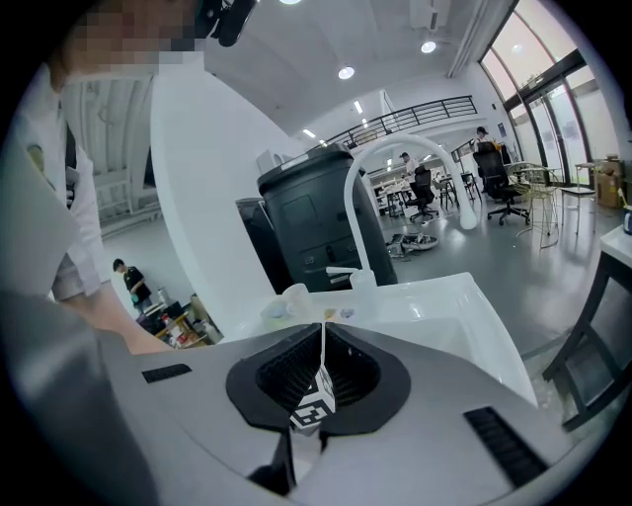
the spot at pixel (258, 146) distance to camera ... 1863 millimetres
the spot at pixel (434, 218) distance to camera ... 2481 millimetres
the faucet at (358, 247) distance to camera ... 283 millimetres
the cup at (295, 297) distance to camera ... 425 millimetres
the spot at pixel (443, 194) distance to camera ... 2900 millimetres
